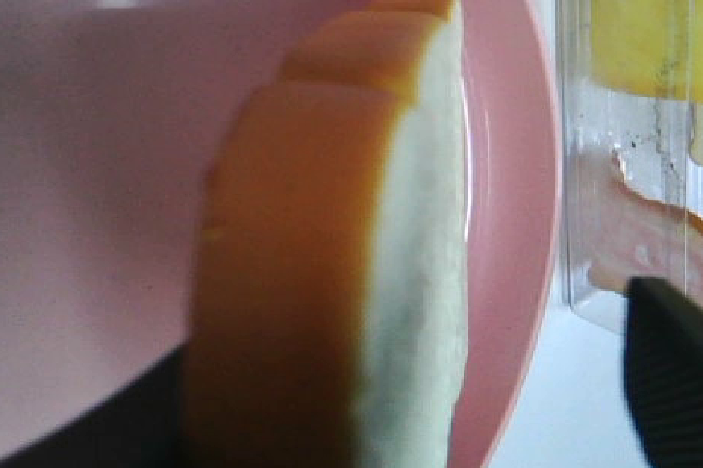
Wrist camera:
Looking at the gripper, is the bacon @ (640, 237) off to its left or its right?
To line up with the bacon @ (640, 237), the gripper must shift right.
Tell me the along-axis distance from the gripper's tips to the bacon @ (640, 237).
The axial distance from the jaws to the bacon @ (640, 237) is 0.136 m.
